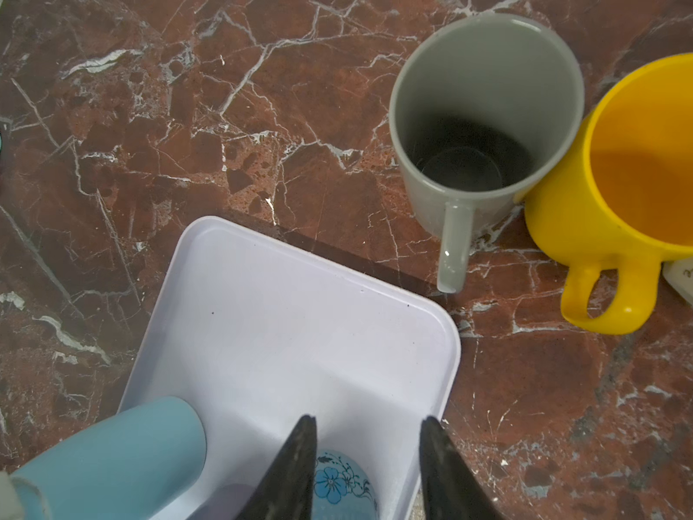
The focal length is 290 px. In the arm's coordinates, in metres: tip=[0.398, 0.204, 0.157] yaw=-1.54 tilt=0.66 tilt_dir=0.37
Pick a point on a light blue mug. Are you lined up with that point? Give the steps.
Light blue mug: pixel (111, 450)
Where the gripper would land, going straight down: (405, 357)
Offset right in the image ≈ -0.206 m
Offset up in the image ≈ -0.057 m
Image right, in the arm's axes = (cos(yaw), sin(yaw)) = (cos(-1.54), sin(-1.54)) = (0.031, -1.000)
Image up, in the arm's axes = (-sin(yaw), cos(yaw)) = (1.000, 0.031)
Move = offset right × image right + offset up × image up = -0.206 × (0.031, -1.000) + (-0.057) × (1.000, 0.031) = (-0.063, 0.204) m
Target = tip + move = (0.398, 0.204) + (-0.063, 0.204) = (0.335, 0.408) m
Length of the move = √((-0.063)² + 0.204²) = 0.214 m
Lined up (within 0.02 m)? 0.214 ≥ 0.02, so no
